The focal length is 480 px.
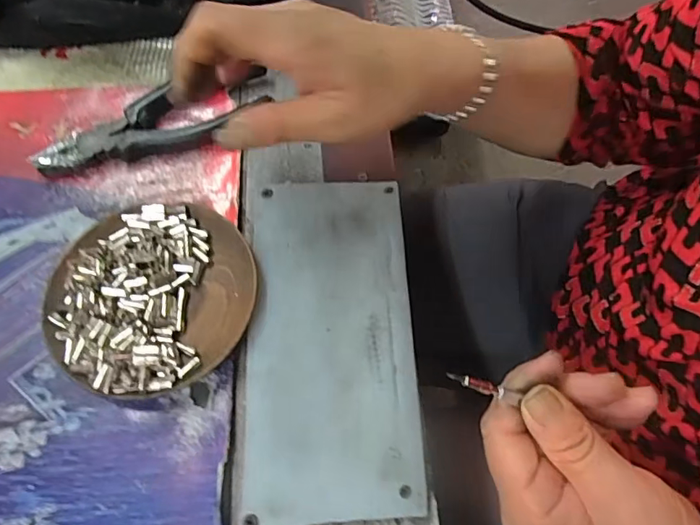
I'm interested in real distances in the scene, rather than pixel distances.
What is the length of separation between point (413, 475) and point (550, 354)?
94mm

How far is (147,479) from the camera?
25.0 centimetres

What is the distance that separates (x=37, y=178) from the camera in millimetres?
324

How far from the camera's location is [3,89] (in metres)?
0.36

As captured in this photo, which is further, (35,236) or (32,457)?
(35,236)

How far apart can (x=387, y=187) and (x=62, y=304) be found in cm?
20.7

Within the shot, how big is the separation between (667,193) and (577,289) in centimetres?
10.1

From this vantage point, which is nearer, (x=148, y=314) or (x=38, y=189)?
(x=148, y=314)

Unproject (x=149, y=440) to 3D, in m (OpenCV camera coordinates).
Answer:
(-0.107, 0.095, 0.258)

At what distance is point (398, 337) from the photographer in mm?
278

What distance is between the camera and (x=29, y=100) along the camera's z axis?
13.84 inches

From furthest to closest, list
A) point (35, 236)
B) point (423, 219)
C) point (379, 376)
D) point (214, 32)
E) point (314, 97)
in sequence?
point (423, 219)
point (35, 236)
point (379, 376)
point (314, 97)
point (214, 32)

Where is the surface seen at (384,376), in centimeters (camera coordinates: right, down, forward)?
(1.9, 6.3, 26.8)

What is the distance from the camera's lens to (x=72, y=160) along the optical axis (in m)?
0.32

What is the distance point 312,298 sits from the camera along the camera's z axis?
0.29m

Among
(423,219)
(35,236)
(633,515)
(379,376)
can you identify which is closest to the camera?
(633,515)

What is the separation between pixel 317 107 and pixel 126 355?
0.16m

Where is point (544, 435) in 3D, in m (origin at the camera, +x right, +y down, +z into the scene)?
(0.082, 0.074, 0.205)

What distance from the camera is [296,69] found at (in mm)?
229

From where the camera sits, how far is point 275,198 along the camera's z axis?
31.7 centimetres

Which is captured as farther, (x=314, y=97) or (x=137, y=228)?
(x=137, y=228)

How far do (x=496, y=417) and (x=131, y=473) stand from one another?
18.6cm

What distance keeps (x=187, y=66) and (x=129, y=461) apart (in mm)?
202
